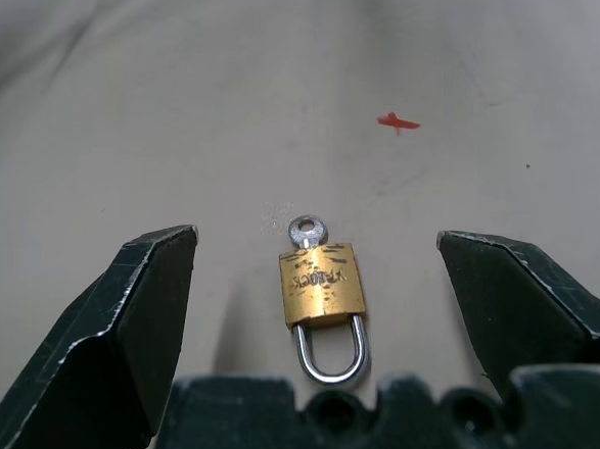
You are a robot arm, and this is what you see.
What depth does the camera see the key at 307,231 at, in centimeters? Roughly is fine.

13

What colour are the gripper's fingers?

Black or very dark grey.

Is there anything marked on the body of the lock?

Yes, it has dark lettering and some dark scuff-like marks near one edge.

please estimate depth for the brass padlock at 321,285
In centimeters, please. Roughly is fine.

11

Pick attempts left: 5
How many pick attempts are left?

There are 5 pick attempts left.

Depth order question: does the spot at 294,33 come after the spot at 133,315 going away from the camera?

Yes

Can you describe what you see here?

A padlock with a key in it lies on a plain, pale grey surface, between the two dark fingers of a gripper. Farther back there is a small cross-shaped mark on the surface, and otherwise the area is mostly empty.

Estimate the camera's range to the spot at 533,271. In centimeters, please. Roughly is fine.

7

